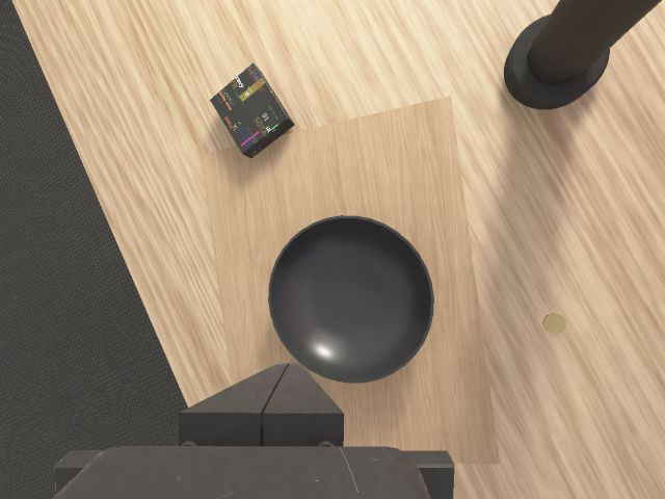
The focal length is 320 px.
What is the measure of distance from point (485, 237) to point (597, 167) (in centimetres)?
12.9

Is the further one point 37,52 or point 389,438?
point 37,52

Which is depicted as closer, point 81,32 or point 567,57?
point 567,57

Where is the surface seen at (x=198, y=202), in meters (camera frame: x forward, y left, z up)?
(0.442, 0.187, 0.066)

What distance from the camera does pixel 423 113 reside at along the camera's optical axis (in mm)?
367

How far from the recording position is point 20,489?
6.058 ft

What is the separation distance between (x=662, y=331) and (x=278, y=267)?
15.98 inches

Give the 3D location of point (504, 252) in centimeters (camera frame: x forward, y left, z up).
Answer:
(35.2, -19.2, -0.3)

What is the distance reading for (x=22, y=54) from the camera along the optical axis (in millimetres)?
1738

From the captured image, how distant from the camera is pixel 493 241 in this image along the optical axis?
355 millimetres

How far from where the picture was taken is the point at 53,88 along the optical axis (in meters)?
0.50

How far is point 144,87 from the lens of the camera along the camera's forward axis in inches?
18.00

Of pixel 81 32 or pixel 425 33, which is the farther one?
pixel 81 32

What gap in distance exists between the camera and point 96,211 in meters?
1.65

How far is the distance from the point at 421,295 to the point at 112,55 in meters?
0.56

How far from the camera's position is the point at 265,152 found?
41.5 centimetres

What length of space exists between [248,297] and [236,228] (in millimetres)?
96

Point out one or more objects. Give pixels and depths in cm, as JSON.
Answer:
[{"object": "bowl", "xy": [351, 298], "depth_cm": 39.0}, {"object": "coin", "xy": [554, 323], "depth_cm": 34.1}, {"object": "box", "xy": [251, 111], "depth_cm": 39.1}]
